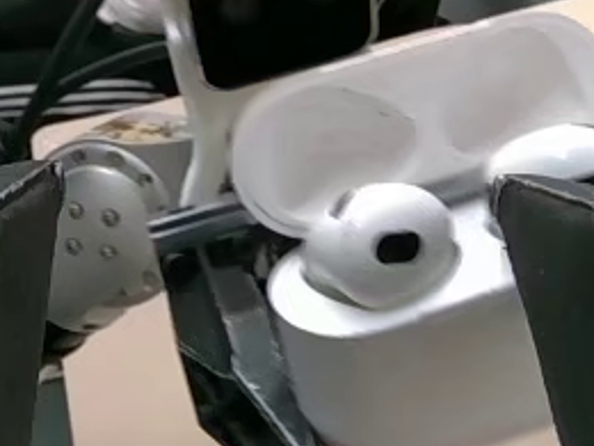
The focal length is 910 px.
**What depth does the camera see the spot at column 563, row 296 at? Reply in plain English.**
From the viewpoint of this photo, the spot at column 563, row 296 is 9.3 centimeters away.

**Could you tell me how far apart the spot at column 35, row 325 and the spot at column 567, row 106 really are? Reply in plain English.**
From the spot at column 35, row 325 to the spot at column 567, row 106 it is 11.5 centimeters.

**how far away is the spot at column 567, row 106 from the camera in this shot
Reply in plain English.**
The camera depth at the spot at column 567, row 106 is 16.8 centimeters.

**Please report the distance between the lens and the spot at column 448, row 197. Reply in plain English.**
Seen from the camera, the spot at column 448, row 197 lies at a depth of 16.3 centimeters.

